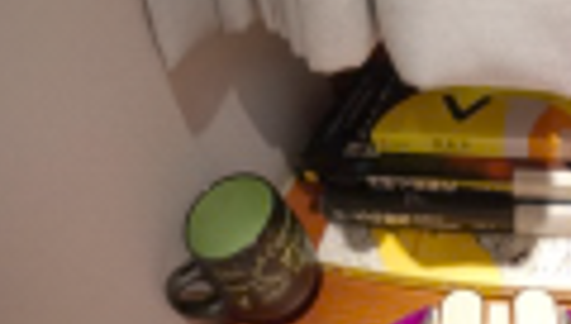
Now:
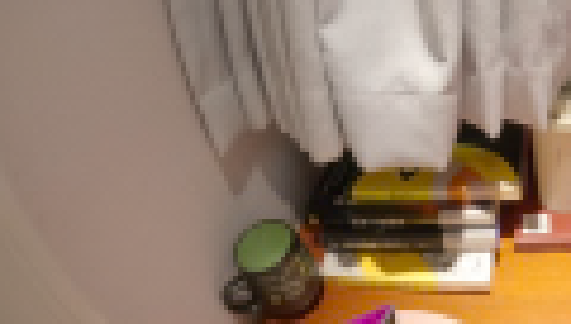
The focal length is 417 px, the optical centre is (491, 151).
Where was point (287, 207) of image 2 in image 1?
[275, 154]
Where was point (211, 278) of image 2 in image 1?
[151, 263]
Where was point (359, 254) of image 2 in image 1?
[378, 233]
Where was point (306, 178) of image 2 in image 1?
[307, 116]
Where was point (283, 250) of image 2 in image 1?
[260, 223]
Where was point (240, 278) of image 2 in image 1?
[192, 266]
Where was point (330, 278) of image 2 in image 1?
[333, 268]
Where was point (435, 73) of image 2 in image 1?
out of view
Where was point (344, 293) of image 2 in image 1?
[355, 290]
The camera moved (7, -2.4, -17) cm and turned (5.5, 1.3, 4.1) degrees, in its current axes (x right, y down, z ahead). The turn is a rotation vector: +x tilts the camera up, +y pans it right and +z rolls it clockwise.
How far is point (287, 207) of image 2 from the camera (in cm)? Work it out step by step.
Same point in image 1: (275, 154)
Lens distortion: too large to triangulate
Depth ~ 53.3 cm
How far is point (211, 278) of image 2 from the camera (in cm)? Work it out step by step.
Same point in image 1: (151, 263)
Lens distortion: too large to triangulate
Depth ~ 37.0 cm
